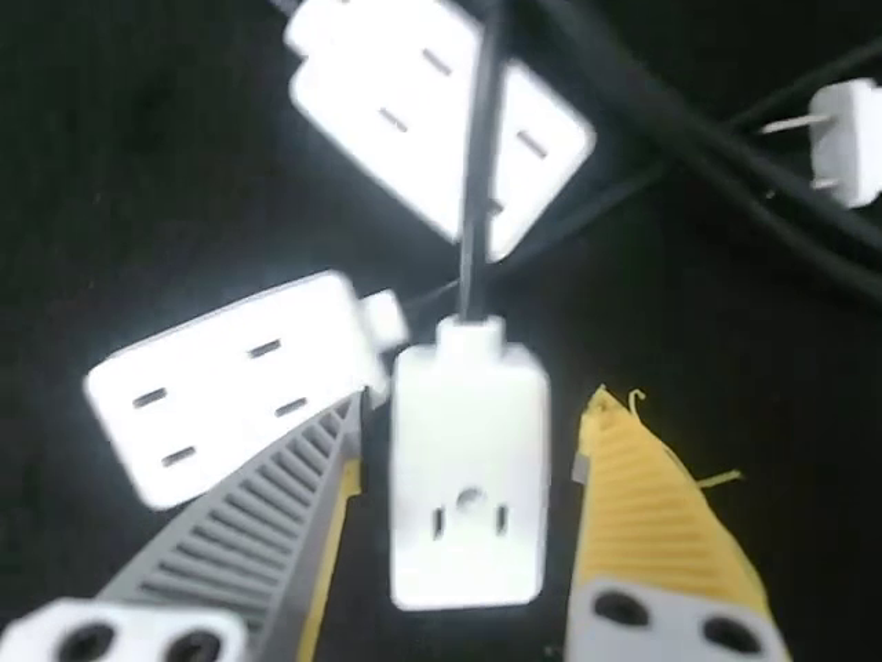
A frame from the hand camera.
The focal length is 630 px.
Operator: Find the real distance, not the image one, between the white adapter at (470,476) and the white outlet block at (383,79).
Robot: About 7 cm, straight-line.
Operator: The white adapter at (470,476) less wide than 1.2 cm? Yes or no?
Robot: No.
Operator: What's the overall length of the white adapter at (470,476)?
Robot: Around 5 cm, longest side.
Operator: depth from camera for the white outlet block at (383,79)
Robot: The depth is 10 cm.
